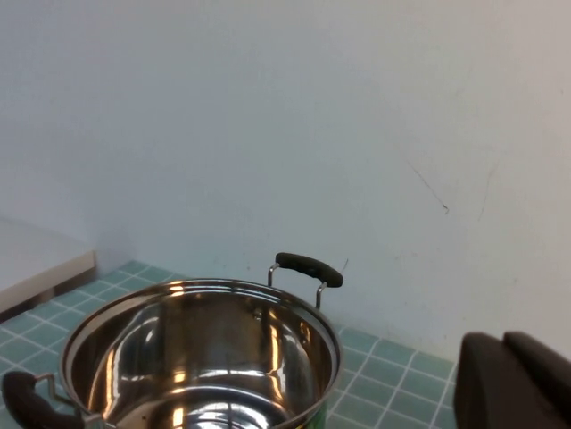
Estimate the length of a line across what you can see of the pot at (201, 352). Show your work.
Actual span ≈ 23.0 cm
Opposite edges: (67, 340), (338, 340)
Span in pixels = 338 − 67 = 271 px
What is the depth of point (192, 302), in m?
0.569
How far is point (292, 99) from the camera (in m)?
0.689
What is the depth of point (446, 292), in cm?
67.2
